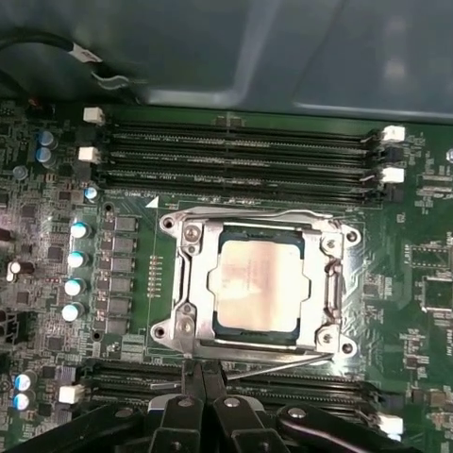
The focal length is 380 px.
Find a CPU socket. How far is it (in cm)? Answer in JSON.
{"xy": [188, 311], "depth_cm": 18.6}
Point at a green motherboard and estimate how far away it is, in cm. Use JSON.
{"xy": [433, 283], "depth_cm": 18.8}
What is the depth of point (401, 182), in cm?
17.6
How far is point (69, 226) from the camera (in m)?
0.196
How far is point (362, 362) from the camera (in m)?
0.185
